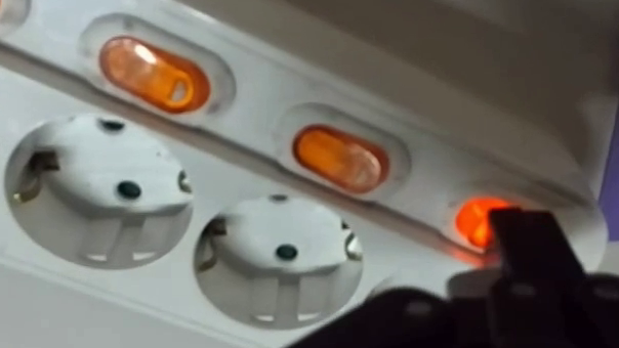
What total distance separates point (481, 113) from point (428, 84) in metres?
0.014

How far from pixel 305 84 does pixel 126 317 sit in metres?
0.116

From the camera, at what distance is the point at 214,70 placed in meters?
0.151

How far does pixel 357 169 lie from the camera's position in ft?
0.526

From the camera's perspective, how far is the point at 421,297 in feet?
0.395

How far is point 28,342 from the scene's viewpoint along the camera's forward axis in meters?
0.241

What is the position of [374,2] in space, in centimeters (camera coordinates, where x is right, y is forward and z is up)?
(1.6, 17.9, 4.1)

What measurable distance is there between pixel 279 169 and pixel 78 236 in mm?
50

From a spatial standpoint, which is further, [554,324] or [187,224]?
[187,224]

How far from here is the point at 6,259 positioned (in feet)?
0.578

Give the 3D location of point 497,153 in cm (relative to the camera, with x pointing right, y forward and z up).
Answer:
(4.1, 16.1, 0.5)

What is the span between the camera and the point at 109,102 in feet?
0.513

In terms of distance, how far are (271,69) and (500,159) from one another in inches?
2.08

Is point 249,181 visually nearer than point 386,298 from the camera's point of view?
No

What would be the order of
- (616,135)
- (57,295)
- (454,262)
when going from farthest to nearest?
1. (57,295)
2. (616,135)
3. (454,262)

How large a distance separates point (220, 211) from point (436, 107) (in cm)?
5.3

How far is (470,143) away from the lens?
0.521 feet

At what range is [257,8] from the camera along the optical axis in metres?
0.156

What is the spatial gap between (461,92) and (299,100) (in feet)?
0.146

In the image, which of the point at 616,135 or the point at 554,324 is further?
the point at 616,135

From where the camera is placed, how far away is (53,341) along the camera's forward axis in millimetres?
241

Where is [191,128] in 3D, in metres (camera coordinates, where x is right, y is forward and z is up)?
(-0.024, 0.160, 0.009)

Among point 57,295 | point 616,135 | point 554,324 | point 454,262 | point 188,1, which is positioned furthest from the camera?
point 57,295
